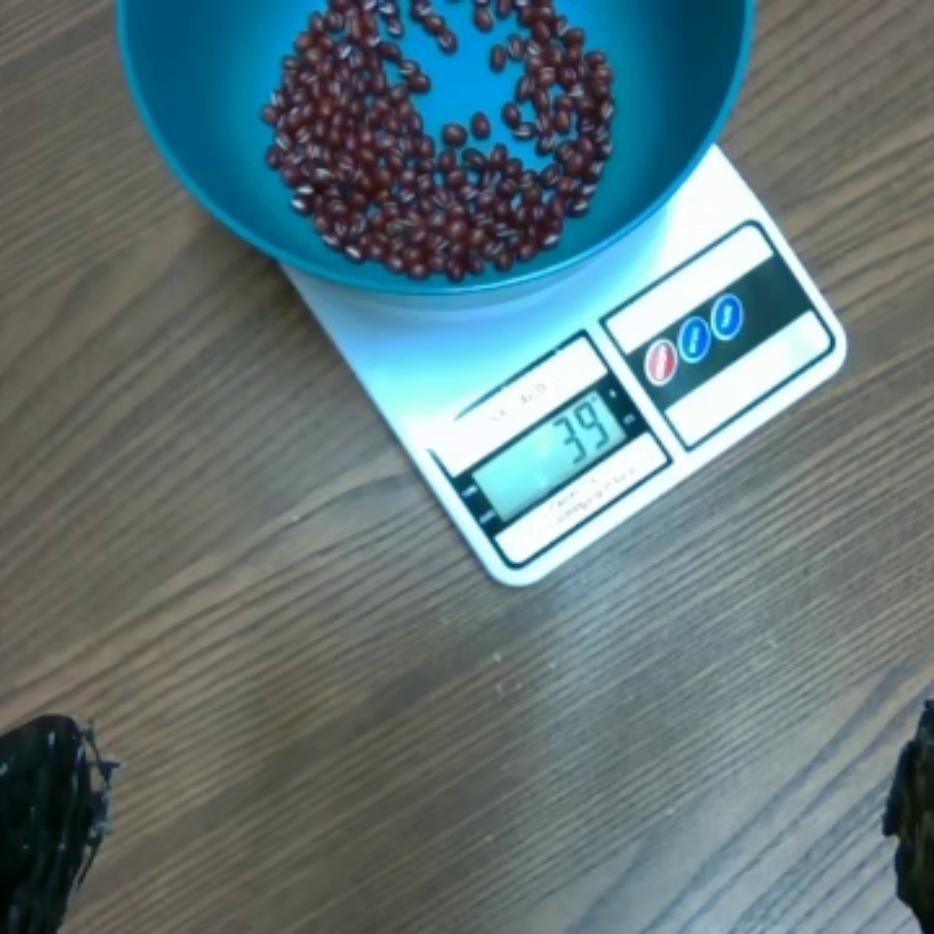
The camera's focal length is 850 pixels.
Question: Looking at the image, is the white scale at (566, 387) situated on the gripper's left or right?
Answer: My answer: right.

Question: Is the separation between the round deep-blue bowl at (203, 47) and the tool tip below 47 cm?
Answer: Yes

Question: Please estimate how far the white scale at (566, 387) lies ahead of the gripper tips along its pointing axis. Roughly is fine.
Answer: Roughly 20 cm.

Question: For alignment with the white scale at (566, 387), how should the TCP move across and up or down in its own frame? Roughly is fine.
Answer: Move 2 cm to the right and 3 cm down.

